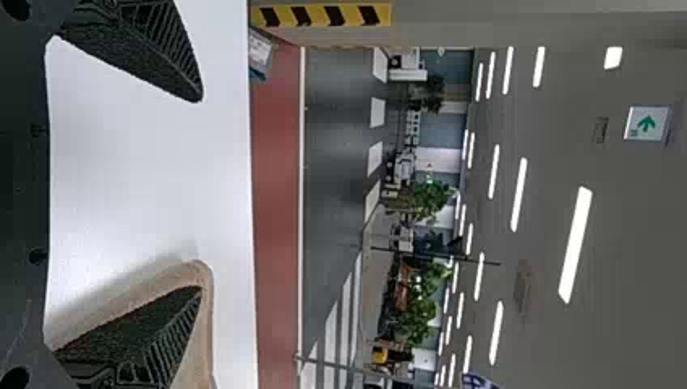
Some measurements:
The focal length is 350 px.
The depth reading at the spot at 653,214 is 2.53 meters.
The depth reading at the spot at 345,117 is 4.69 meters.
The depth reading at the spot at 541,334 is 4.42 meters.
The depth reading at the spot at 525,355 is 4.91 meters.
